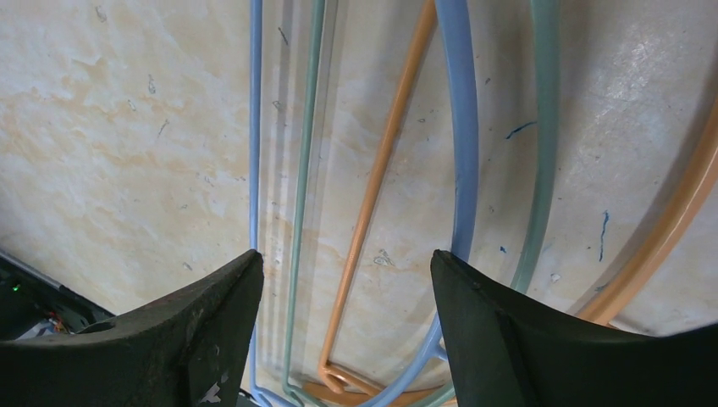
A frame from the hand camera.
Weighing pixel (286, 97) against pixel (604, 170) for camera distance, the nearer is pixel (604, 170).
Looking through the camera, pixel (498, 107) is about 13.4cm away.
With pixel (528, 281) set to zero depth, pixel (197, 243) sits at 9.3cm.
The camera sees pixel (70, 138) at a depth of 25.1cm.
